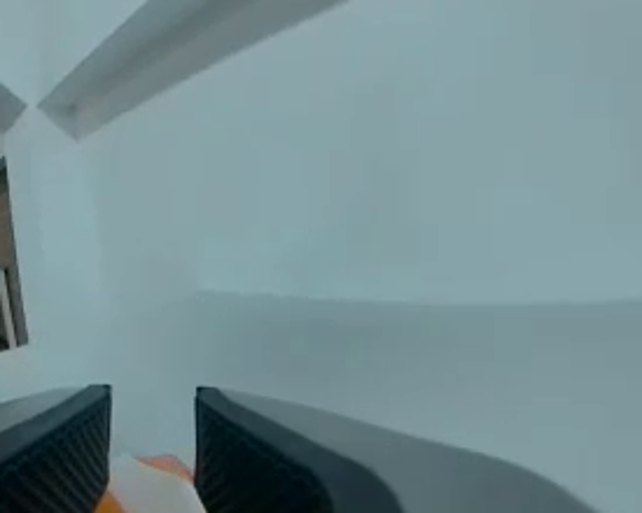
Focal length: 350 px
<question>Is the spot at pixel (180, 31) less than 40 centimeters from the camera? Reply YES or NO.</question>
<answer>NO</answer>
<question>distance camera the spot at pixel (246, 236)
Measure in cm. A rough figure will do. Digits only.</question>
<answer>85</answer>
<question>What distance is the spot at pixel (295, 5) from the camera at (cm)? A rough figure will do. Digits only.</question>
<answer>68</answer>
